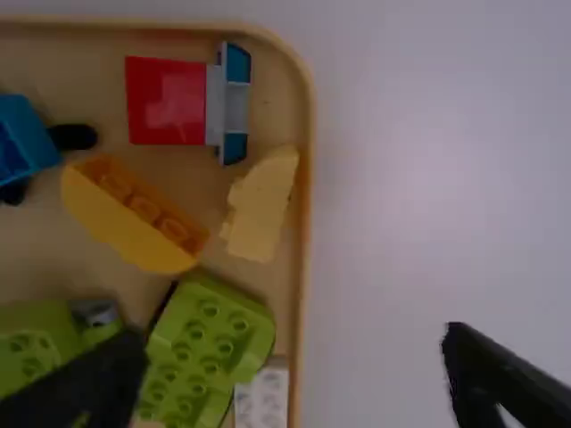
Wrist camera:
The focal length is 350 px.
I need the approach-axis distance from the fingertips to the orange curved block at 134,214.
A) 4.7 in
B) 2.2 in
B)
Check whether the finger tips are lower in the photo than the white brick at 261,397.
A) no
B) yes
A)
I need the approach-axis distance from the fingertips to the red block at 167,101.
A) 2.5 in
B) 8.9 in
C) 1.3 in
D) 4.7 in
A)
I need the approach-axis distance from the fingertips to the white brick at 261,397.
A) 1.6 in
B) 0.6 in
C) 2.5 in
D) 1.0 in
C)
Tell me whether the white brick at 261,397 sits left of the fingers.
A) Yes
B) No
A)
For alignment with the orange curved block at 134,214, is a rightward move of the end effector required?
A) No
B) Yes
A)
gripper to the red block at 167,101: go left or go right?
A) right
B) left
B)
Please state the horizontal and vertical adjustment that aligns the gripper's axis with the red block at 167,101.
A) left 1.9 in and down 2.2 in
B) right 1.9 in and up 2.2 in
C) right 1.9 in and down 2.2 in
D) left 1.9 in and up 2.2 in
D)
